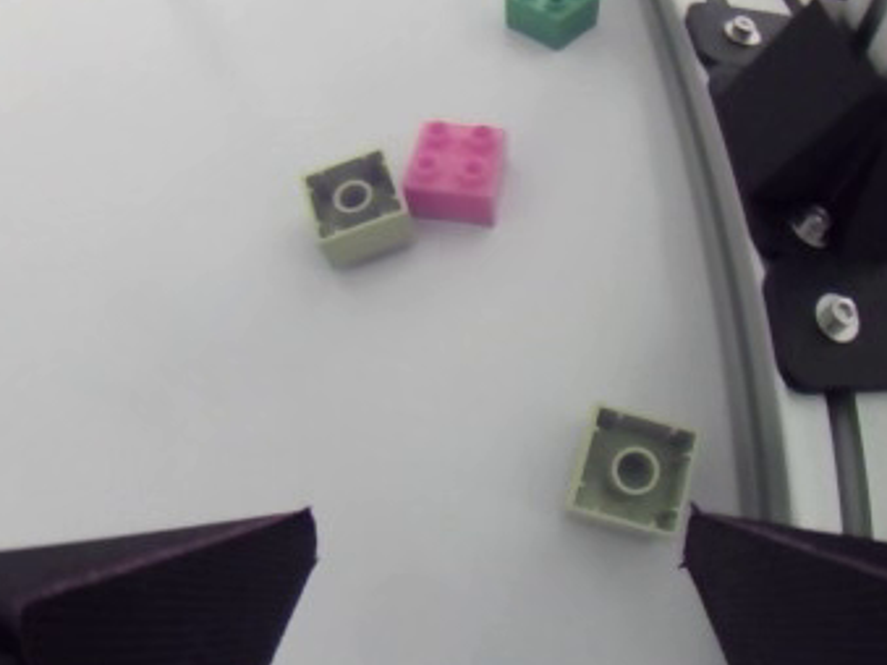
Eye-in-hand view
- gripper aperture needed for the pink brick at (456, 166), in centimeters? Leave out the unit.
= 3.2
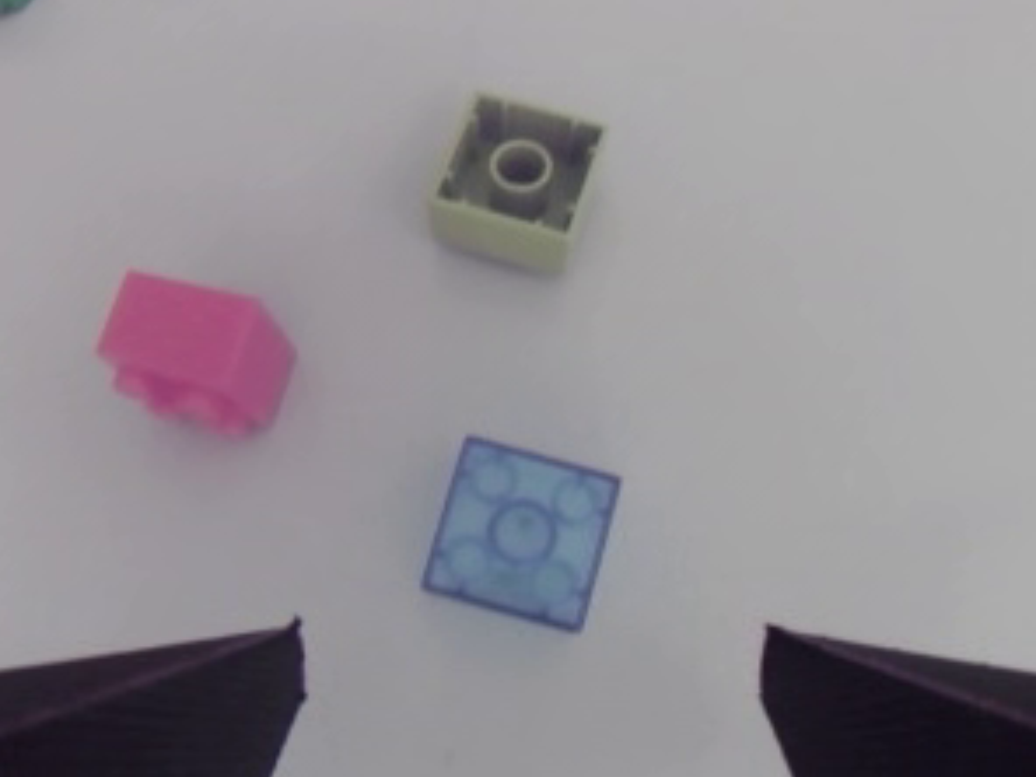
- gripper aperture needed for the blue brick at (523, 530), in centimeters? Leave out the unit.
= 3.1
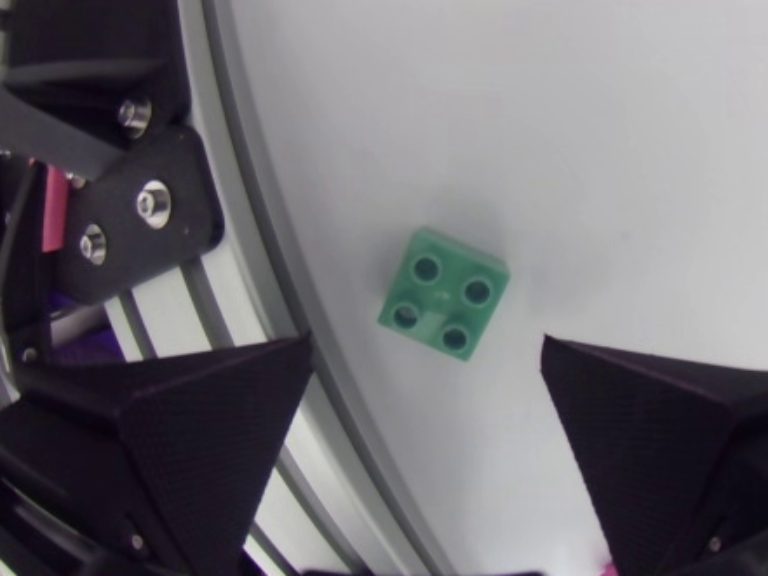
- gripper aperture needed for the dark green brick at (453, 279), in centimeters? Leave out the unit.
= 3.1
